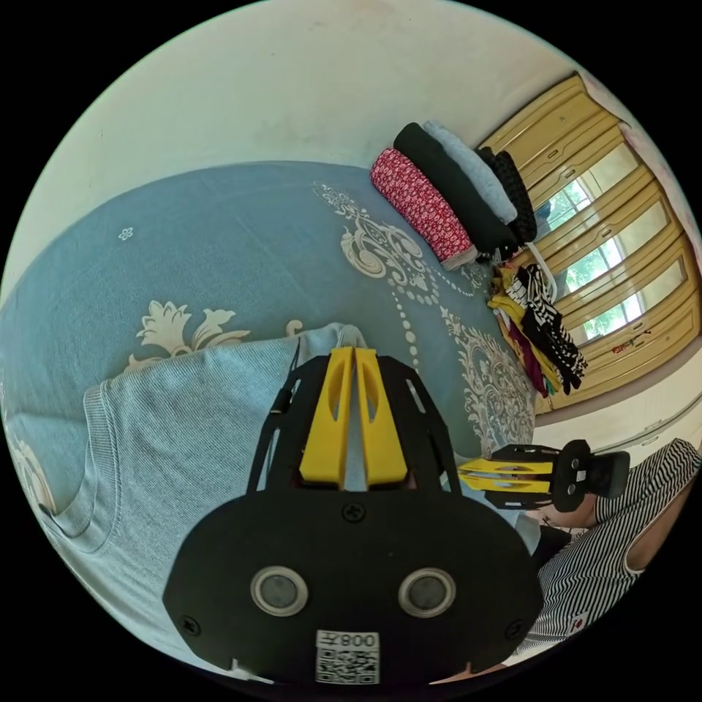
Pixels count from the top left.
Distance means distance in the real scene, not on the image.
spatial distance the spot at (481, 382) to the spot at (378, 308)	311 mm
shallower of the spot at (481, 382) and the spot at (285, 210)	the spot at (285, 210)
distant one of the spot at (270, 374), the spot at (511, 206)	the spot at (511, 206)
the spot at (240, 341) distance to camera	219 mm
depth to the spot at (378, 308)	343 mm
